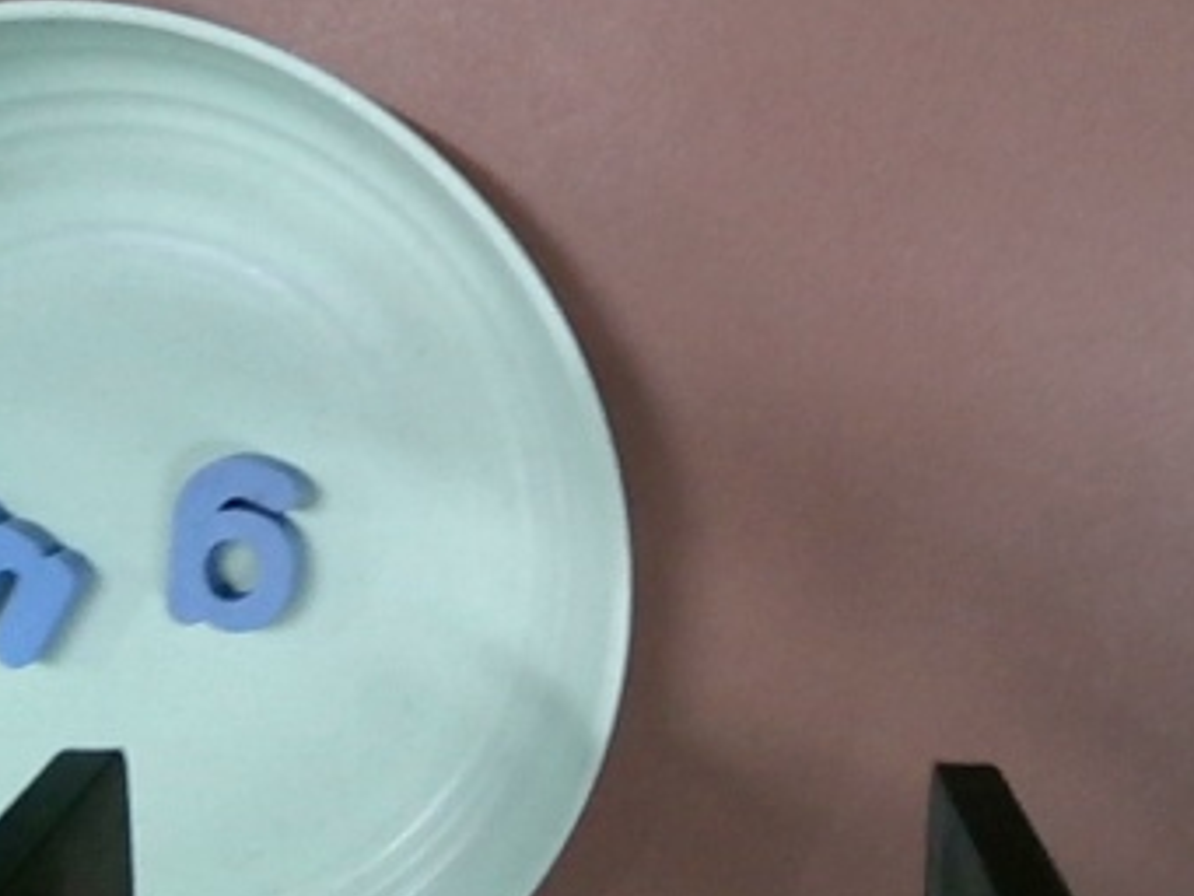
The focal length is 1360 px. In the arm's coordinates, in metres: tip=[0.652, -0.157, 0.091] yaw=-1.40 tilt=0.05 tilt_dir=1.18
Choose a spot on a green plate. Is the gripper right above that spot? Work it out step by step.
Green plate: at (362, 232)
Going straight down, the gripper lands at: (576, 643)
Gap right in the picture ≈ -0.038 m
Gap up in the picture ≈ 0.073 m
Picture right, in the arm's axes = (cos(yaw), sin(yaw)) = (cos(-1.40), sin(-1.40)) = (0.170, -0.985)
Picture up, in the arm's axes = (-sin(yaw), cos(yaw)) = (0.985, 0.170)
Move = gap right × picture right + gap up × picture up = -0.038 × (0.170, -0.985) + 0.073 × (0.985, 0.170) = (0.065, 0.050) m
Target = tip + move = (0.652, -0.157) + (0.065, 0.050) = (0.717, -0.107) m
Distance to move = √(0.065² + 0.050²) = 0.082 m
Lined up (within 0.02 m)? 0.082 ≥ 0.02, so no
